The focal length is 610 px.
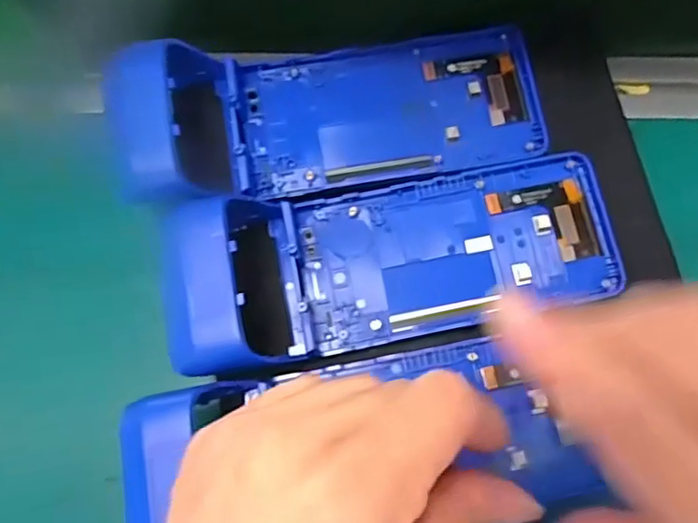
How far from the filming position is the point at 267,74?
0.344m

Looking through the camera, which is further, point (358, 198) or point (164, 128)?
point (358, 198)

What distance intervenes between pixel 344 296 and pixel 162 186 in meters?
0.103

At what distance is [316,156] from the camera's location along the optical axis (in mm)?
334

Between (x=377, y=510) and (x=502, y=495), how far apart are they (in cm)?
5.6

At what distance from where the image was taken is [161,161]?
0.291 meters

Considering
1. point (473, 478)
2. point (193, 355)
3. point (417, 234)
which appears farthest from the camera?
point (417, 234)

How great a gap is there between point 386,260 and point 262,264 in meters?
0.067

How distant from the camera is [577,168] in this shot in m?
0.324

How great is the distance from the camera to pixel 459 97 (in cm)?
33.6

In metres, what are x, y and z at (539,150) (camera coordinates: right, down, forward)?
(0.104, -0.061, 0.328)

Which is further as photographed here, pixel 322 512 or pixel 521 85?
pixel 521 85

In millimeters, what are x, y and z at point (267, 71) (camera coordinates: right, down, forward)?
(-45, -106, 344)

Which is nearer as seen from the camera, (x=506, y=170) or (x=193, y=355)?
(x=193, y=355)

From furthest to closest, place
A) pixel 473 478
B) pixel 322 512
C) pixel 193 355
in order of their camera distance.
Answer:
pixel 193 355
pixel 473 478
pixel 322 512

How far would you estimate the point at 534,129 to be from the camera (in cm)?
33.2

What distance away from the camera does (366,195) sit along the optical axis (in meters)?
0.325

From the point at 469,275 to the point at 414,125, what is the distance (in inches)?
3.46

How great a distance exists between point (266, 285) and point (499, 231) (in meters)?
0.127

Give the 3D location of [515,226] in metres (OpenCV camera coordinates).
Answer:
(0.088, -0.019, 0.320)

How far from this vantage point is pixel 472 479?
0.168 meters

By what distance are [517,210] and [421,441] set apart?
209 mm

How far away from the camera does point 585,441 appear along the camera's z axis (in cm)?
13.8
